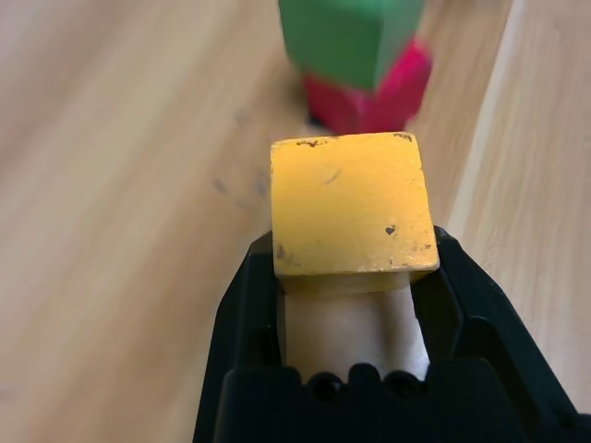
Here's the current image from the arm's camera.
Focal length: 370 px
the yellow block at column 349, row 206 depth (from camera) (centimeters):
9.7
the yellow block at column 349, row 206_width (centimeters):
4.2
